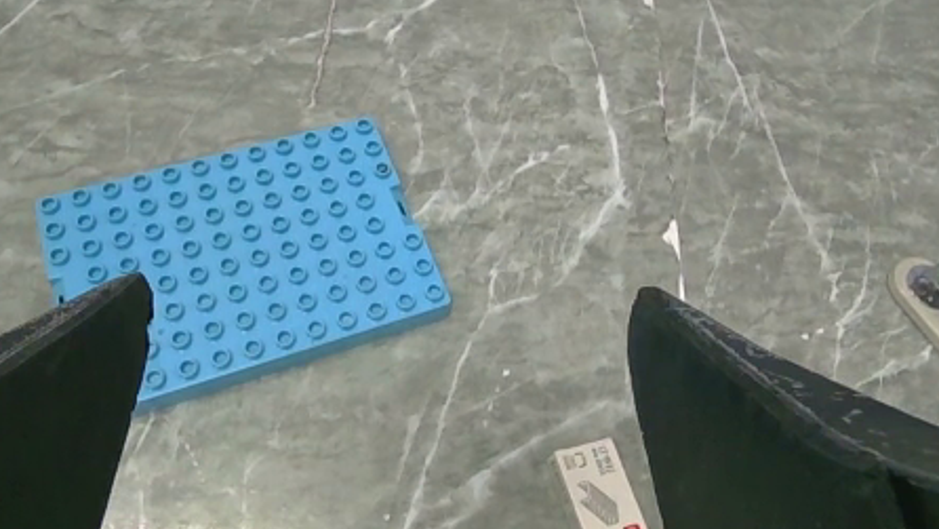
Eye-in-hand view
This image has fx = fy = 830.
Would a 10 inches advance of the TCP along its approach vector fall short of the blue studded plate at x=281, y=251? nope
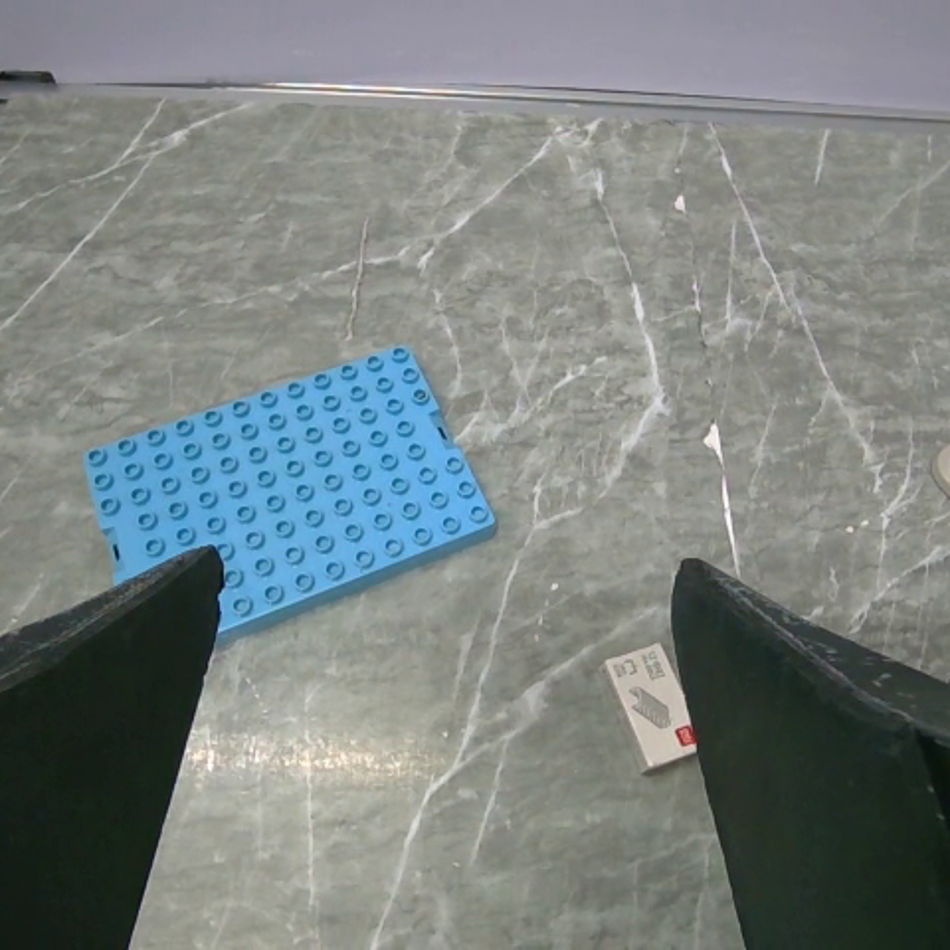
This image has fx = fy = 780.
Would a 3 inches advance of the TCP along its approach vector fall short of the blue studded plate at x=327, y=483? yep
